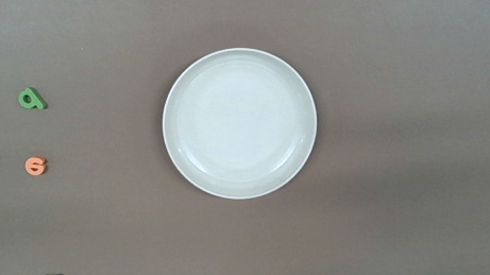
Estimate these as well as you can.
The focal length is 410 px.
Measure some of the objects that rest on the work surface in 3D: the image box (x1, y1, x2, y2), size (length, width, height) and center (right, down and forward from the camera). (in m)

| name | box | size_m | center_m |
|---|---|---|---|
| white plate | [163, 48, 317, 199] | [0.194, 0.194, 0.018] | [-0.008, -0.017, 0.546] |

